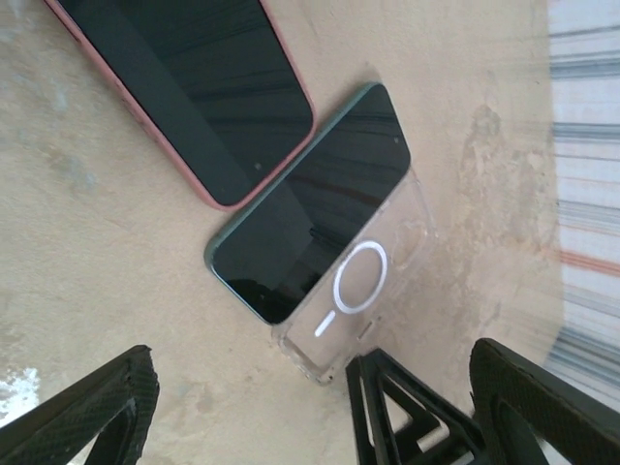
Of the surface at x=135, y=307 and the surface at x=370, y=375, which is a longer way from the camera? Use a full sentence. For the surface at x=135, y=307 versus the surface at x=370, y=375, the deeper object is the surface at x=370, y=375.
What's the as-the-crow-flies distance from the surface at x=274, y=164 to the surface at x=370, y=375? Use a full sentence. From the surface at x=274, y=164 to the surface at x=370, y=375 it is 6 inches.
Need the farther of the surface at x=65, y=117 and the surface at x=274, y=164 from the camera. Use a full sentence. For the surface at x=65, y=117 versus the surface at x=274, y=164, the deeper object is the surface at x=274, y=164.
What's the distance to the surface at x=411, y=28 from the camera position? Use a full sentence. From where the picture was taken, the surface at x=411, y=28 is about 10 inches away.
